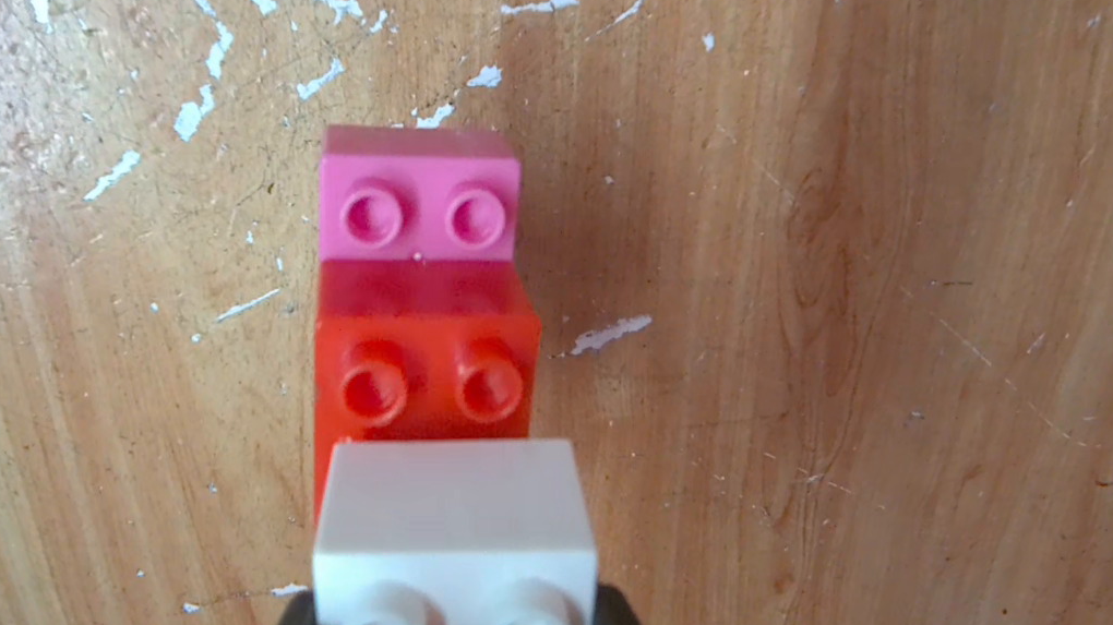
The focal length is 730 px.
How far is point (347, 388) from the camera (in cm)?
10.3
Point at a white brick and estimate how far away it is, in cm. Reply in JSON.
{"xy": [459, 536], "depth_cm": 8.6}
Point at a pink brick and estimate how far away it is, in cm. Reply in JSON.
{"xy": [421, 192], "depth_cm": 11.7}
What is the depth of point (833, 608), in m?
0.300
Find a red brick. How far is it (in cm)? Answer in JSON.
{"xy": [427, 367], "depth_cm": 10.7}
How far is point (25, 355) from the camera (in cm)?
21.7
